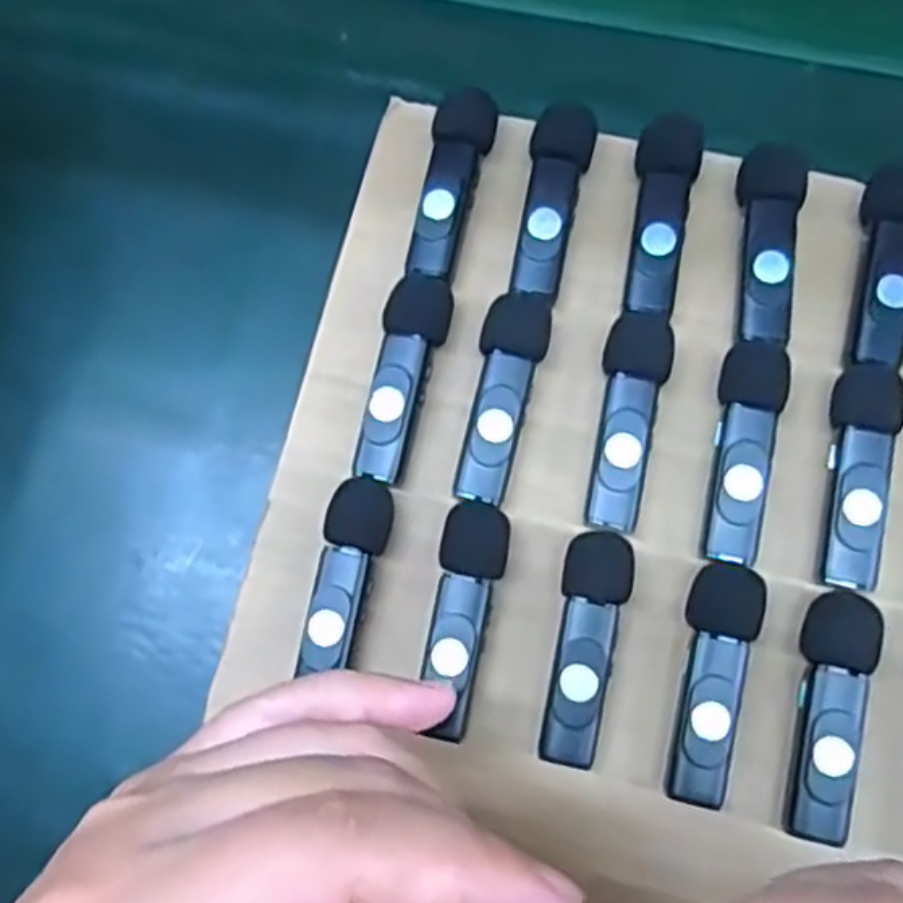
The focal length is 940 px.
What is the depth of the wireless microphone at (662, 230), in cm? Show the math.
Opposite edges: (677, 113), (639, 312)
Real size across the view: about 6.2 cm
Size in pixels = sqrt((677 - 639)^2 + (312 - 113)^2) = 203 px
Distance from the camera = focal length * real size / size in pixels = 940 * 6.2 / 203 = 28.7 cm
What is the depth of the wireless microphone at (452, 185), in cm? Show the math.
Opposite edges: (472, 87), (426, 274)
Real size across the view: about 6.1 cm
Size in pixels = sqrt((472 - 426)^2 + (274 - 87)^2) = 193 px
Distance from the camera = focal length * real size / size in pixels = 940 * 6.1 / 193 = 29.7 cm
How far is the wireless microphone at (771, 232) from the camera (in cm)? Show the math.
Opposite edges: (776, 144), (752, 341)
Real size across the view: about 6.0 cm
Size in pixels = sqrt((776 - 752)^2 + (341 - 144)^2) = 198 px
Distance from the camera = focal length * real size / size in pixels = 940 * 6.0 / 198 = 28.5 cm
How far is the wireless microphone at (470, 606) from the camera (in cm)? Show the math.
Opposite edges: (481, 503), (442, 740)
Real size across the view: about 6.8 cm
Size in pixels = sqrt((481 - 442)^2 + (740 - 503)^2) = 240 px
Distance from the camera = focal length * real size / size in pixels = 940 * 6.8 / 240 = 26.6 cm
